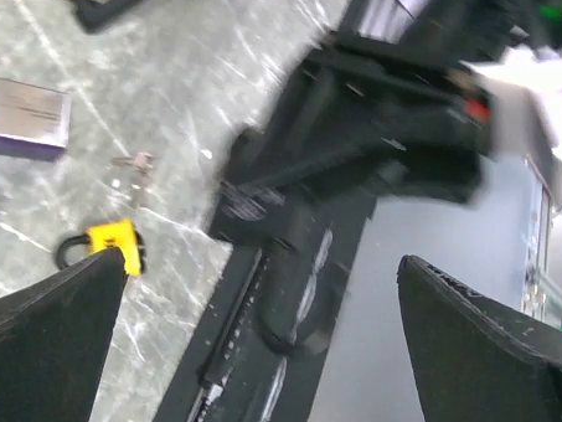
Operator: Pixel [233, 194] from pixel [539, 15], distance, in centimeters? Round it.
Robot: 19 cm
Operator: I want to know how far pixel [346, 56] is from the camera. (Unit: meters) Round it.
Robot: 0.24 m
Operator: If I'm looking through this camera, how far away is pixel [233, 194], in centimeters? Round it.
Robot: 26 cm
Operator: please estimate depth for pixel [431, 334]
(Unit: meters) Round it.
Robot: 0.12 m
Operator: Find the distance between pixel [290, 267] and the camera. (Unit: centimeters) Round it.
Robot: 54 cm
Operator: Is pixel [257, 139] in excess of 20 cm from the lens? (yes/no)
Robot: yes
